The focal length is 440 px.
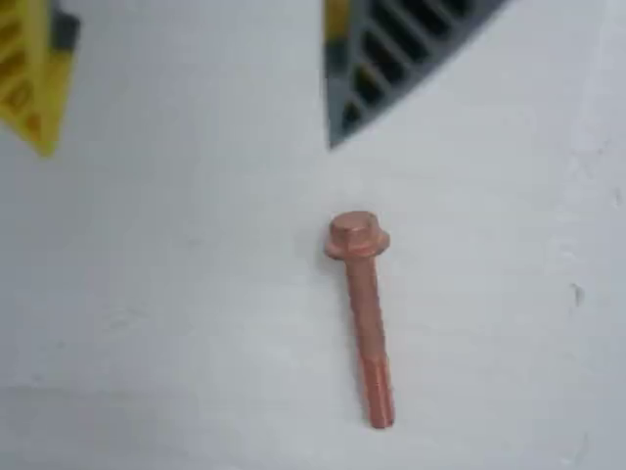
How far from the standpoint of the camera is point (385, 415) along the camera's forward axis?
23.4 cm

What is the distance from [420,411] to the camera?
24.3 centimetres

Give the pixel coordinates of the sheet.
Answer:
(196, 343)

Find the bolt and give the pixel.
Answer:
(360, 313)
